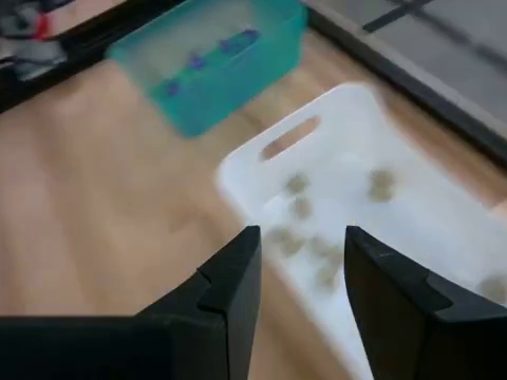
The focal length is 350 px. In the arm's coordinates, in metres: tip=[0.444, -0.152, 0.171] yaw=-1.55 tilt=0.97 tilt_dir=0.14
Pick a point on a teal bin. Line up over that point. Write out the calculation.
Teal bin: at (218, 53)
Going straight down, the gripper lands at: (332, 346)
Gap right in the image ≈ -0.112 m
Gap up in the image ≈ 0.339 m
Image right, in the arm's axes = (cos(yaw), sin(yaw)) = (cos(-1.55), sin(-1.55)) = (0.021, -1.000)
Image up, in the arm's axes = (-sin(yaw), cos(yaw)) = (1.000, 0.021)
Move = gap right · image right + gap up · image up = -0.112 · (0.021, -1.000) + 0.339 · (1.000, 0.021) = (0.337, 0.119) m
Goal = tip + move = (0.444, -0.152) + (0.337, 0.119) = (0.781, -0.033) m
Length of the move = √(0.337² + 0.119²) = 0.357 m
Lined up before the move (within 0.02 m)? 0.357 ≥ 0.02, so no
